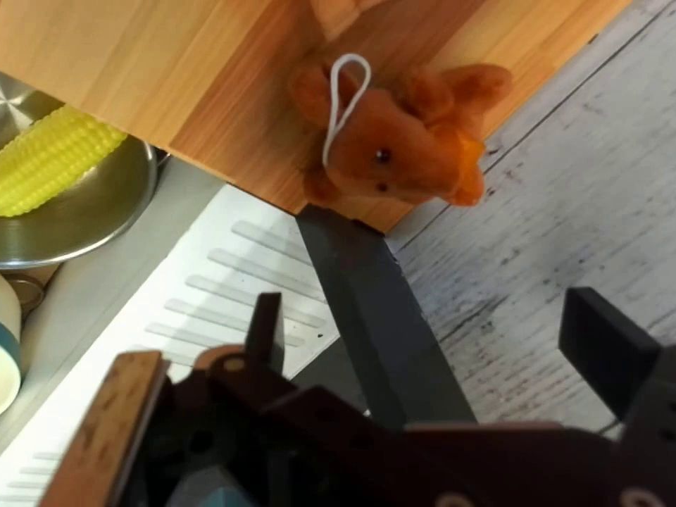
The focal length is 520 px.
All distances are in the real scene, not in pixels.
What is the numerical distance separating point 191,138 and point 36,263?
0.132 metres

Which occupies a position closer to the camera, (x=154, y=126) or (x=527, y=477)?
(x=527, y=477)

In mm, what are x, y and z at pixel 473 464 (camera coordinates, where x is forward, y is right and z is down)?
(83, 22, 34)

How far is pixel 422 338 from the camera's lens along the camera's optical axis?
20.0 centimetres

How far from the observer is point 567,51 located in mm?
197

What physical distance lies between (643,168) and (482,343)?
0.267ft

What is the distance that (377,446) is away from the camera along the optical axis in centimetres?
8.1

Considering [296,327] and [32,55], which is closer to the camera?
[32,55]

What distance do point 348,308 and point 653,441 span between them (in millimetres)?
117

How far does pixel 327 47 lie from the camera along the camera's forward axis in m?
0.173

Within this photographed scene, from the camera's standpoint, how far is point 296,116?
18.9cm

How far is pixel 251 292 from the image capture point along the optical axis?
0.840ft

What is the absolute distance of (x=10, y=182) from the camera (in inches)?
9.75

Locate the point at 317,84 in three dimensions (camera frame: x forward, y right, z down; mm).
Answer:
(167, -7, -55)

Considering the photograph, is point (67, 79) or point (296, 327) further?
point (296, 327)

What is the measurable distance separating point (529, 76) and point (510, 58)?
0.013m

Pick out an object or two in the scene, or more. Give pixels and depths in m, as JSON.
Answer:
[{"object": "counter", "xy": [192, 78], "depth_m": 0.168}]

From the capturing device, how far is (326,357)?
0.298 metres
